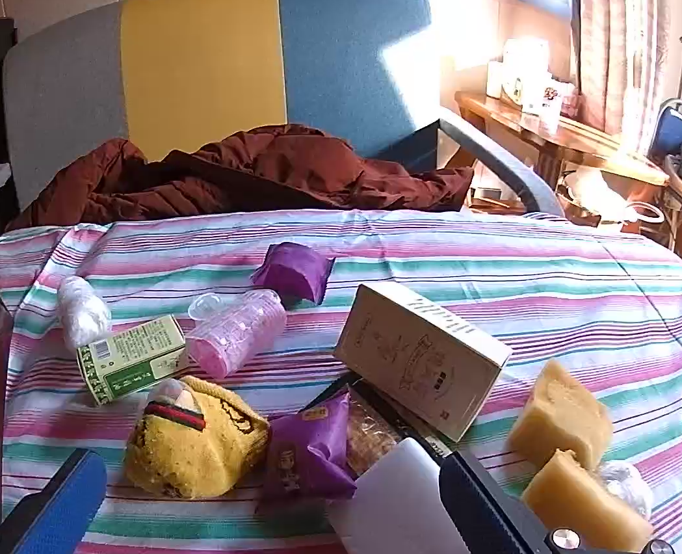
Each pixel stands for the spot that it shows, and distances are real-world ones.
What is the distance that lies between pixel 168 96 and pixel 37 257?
0.597 meters

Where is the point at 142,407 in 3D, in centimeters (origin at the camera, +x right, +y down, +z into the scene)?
(-12.6, 8.2, 22.2)

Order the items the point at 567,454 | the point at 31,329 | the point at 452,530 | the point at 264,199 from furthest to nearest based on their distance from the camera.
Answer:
the point at 264,199 > the point at 31,329 > the point at 567,454 > the point at 452,530

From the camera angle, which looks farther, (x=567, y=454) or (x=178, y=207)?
(x=178, y=207)

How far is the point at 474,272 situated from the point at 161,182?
1.428ft

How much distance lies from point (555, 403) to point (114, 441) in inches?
10.68

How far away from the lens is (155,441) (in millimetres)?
157

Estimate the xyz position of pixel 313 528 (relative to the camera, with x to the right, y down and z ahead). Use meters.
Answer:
(-0.010, 0.127, 0.174)

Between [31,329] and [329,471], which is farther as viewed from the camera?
[31,329]

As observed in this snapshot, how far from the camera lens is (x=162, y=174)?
0.528m

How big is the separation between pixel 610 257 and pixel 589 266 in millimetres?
65

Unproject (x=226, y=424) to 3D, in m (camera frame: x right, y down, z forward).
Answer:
(-0.056, 0.074, 0.185)

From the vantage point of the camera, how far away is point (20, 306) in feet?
0.935

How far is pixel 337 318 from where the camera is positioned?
1.012ft

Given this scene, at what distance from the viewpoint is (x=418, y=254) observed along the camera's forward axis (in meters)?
0.388

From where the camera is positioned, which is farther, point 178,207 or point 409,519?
point 178,207

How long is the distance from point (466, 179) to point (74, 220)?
609 mm

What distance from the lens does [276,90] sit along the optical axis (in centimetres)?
83.7

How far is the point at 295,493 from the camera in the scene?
0.173 meters

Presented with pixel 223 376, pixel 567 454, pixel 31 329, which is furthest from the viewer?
pixel 31 329

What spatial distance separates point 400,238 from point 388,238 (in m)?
0.012

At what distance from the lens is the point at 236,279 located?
1.111 ft

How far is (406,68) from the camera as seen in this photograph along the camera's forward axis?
0.876 meters
